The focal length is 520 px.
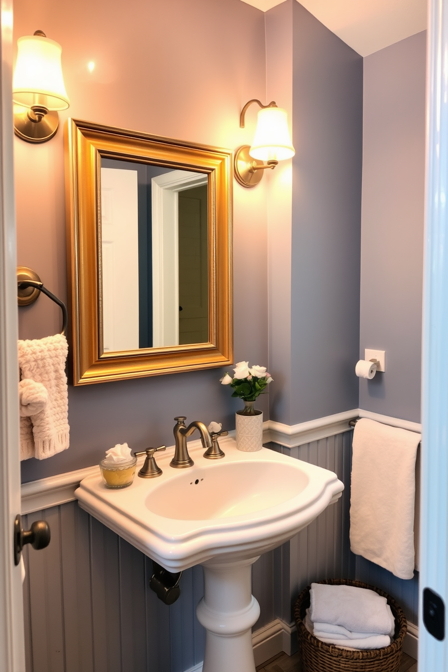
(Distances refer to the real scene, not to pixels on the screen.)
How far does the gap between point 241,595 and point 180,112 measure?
56.8 inches

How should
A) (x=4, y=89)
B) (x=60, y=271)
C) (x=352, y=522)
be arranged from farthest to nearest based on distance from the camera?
(x=352, y=522) > (x=60, y=271) > (x=4, y=89)

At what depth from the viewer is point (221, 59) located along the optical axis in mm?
1726

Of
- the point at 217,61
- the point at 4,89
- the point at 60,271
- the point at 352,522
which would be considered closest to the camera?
the point at 4,89

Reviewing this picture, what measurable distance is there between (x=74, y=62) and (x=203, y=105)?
0.46 m

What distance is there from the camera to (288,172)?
1828mm

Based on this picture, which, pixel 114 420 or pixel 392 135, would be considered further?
pixel 392 135

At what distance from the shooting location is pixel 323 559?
2.07 m

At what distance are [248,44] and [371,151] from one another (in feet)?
2.09

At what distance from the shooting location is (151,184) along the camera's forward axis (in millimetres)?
1539

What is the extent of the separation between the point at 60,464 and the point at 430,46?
4.14 feet

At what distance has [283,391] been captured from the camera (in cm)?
190

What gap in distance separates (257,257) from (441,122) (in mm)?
1193

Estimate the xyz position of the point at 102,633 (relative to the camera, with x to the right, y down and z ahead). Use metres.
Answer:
(-0.36, 0.87, 1.51)

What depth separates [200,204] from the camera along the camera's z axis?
5.53 ft

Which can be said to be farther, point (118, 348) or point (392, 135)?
point (392, 135)

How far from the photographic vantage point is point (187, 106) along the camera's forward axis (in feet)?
5.37

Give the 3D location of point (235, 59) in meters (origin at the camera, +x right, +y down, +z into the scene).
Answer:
(0.04, -0.94, 1.76)

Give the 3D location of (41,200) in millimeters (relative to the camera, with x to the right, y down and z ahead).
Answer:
(-470, -348, 1332)

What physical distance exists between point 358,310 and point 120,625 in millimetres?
1426

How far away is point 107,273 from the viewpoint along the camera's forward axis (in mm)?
1464

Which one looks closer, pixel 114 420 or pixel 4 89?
pixel 4 89

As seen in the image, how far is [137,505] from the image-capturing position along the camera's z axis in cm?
132
